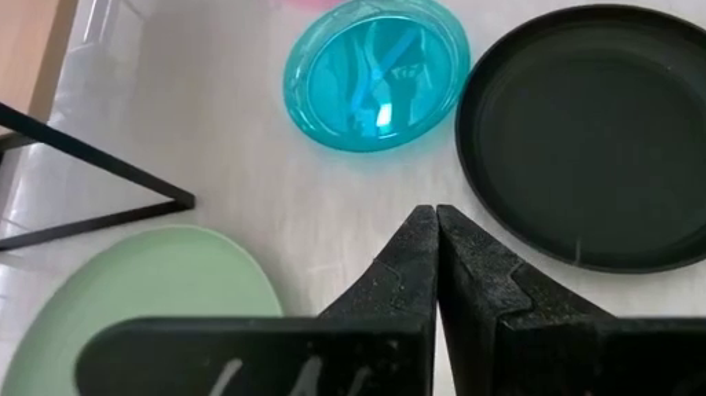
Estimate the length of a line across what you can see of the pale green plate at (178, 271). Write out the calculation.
Real span ~ 16.8 cm
Opposite edges: (18, 348), (250, 258)
Apparent span = sqrt((250 - 18)**2 + (348 - 258)**2) = 249 px
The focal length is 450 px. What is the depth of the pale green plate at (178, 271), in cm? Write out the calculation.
Depth = focal length * real span / apparent span = 450 * 16.8 / 249 = 30.4 cm
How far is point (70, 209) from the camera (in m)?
0.38
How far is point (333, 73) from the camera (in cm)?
37.9
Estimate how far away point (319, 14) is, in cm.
41.8
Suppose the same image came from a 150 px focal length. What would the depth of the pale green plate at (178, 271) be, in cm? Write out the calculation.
Depth = focal length * real span / apparent span = 150 * 16.8 / 249 = 10.1 cm
